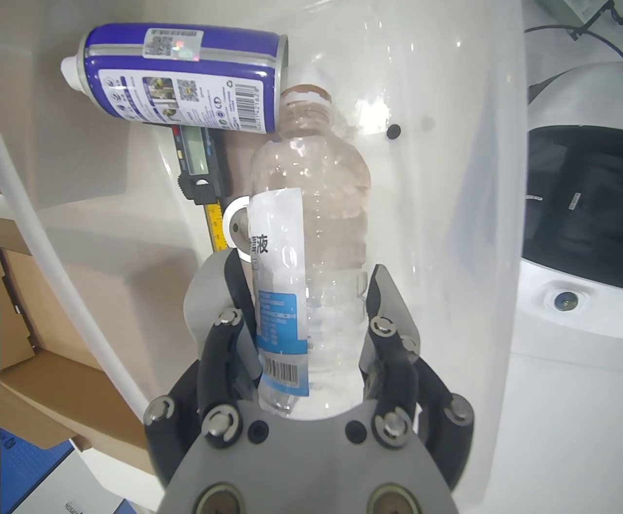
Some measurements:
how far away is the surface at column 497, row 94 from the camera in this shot About 122mm.
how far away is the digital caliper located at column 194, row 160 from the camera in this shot About 142mm.
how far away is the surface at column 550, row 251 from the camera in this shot About 537mm.
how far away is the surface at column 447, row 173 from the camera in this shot About 141mm.
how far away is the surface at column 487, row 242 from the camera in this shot About 152mm.
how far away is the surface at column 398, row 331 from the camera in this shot About 94mm.
